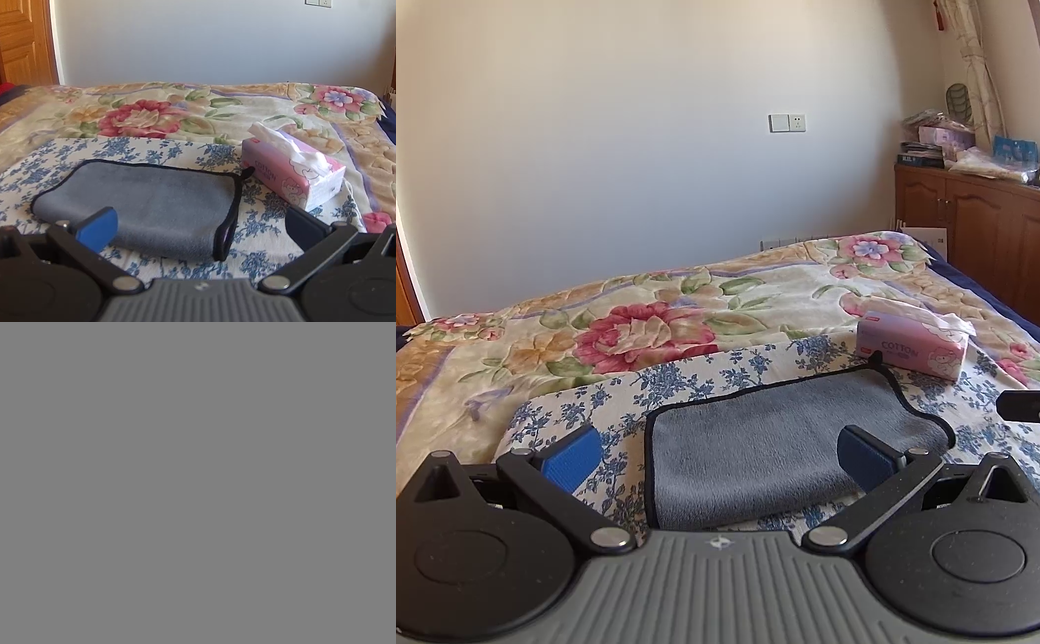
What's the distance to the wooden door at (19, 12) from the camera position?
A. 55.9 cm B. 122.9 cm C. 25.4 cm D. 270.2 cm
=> B
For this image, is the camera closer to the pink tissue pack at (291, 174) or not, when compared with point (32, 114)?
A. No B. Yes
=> B
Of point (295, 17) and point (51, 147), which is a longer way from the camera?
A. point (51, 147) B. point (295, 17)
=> B
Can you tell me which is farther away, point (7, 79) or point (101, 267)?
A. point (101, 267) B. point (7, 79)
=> B
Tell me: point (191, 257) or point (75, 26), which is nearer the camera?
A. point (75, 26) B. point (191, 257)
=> B
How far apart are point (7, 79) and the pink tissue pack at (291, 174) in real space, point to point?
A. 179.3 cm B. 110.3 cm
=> A
